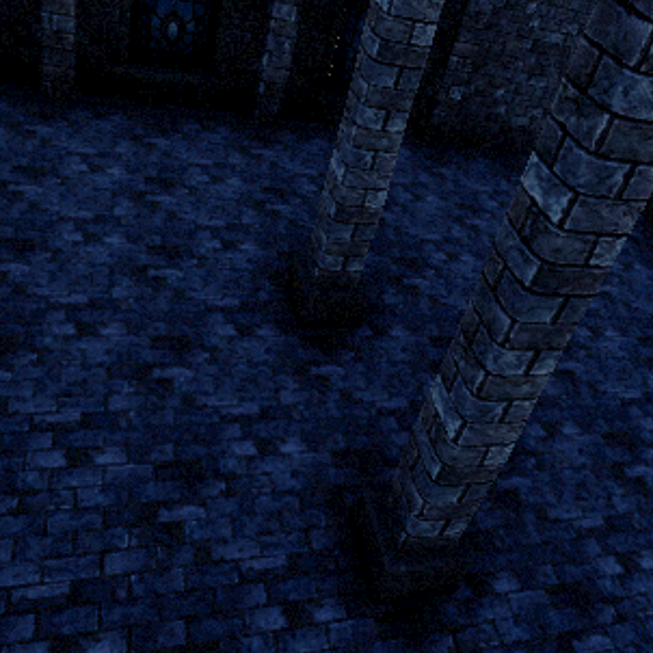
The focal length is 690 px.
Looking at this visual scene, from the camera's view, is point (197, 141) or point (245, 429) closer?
point (245, 429)

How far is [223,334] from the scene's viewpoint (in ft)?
23.6

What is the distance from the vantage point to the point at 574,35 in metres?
11.0

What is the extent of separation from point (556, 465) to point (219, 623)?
352 cm

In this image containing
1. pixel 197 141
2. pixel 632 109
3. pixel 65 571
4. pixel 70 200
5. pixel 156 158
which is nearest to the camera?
pixel 632 109

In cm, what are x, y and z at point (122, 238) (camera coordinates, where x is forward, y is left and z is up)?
(801, 227, 102)

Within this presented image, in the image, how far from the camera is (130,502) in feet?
18.4

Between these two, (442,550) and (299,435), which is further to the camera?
(299,435)

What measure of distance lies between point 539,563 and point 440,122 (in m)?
7.95

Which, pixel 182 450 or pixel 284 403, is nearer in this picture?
pixel 182 450

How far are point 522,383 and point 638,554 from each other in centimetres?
321

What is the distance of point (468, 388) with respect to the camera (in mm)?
4121

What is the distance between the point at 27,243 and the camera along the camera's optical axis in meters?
7.62

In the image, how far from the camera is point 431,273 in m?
8.83

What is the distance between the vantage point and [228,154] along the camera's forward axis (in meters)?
9.99

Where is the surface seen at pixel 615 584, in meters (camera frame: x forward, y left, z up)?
(5.89, -2.48, -2.19)

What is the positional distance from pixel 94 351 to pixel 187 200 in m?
2.90

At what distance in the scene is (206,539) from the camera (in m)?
5.50

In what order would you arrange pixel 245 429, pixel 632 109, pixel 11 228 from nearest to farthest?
pixel 632 109
pixel 245 429
pixel 11 228

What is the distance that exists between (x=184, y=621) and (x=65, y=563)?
0.93m

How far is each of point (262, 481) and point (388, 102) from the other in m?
3.43

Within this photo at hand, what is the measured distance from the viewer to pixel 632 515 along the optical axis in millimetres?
6498

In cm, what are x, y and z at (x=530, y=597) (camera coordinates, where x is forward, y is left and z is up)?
(565, -167, -217)
